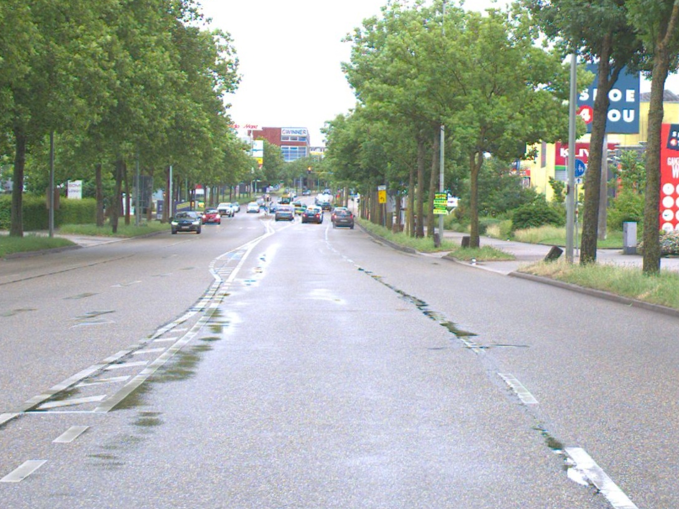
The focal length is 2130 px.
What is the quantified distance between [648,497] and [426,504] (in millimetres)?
1269

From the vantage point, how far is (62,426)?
1459 centimetres

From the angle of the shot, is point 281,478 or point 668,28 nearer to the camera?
point 281,478

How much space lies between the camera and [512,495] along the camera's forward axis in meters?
11.3

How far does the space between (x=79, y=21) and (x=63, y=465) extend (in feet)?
184

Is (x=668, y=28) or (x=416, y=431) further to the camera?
(x=668, y=28)

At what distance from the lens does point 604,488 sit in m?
11.6

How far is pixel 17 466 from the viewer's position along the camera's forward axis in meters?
12.2

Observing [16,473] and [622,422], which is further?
[622,422]

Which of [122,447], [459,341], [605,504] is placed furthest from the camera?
[459,341]

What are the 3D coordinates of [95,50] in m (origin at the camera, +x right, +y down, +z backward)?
(-7.34, -6.12, -64.54)

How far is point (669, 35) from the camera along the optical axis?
1489 inches

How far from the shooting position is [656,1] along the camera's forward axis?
119 ft

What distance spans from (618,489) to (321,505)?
1783 millimetres

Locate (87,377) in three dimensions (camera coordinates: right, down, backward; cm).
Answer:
(-218, 106, -1854)

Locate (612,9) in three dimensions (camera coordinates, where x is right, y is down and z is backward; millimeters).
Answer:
(5309, -4730, -41236)

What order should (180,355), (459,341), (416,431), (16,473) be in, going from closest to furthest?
(16,473)
(416,431)
(180,355)
(459,341)

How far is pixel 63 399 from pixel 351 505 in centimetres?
603

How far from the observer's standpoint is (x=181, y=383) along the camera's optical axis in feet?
58.8

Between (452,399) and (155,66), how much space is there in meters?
58.8

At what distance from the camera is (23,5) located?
2108 inches

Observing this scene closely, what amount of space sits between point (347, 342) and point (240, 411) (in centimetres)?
777

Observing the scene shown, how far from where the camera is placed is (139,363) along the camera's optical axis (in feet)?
66.1
